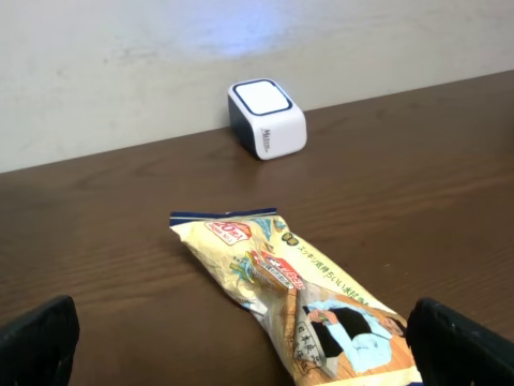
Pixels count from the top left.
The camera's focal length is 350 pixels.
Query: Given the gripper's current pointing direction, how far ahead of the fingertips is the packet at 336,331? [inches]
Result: 3.0 in
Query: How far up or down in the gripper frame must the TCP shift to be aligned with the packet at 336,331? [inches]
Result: down 3.5 in
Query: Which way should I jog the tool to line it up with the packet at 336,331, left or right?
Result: right
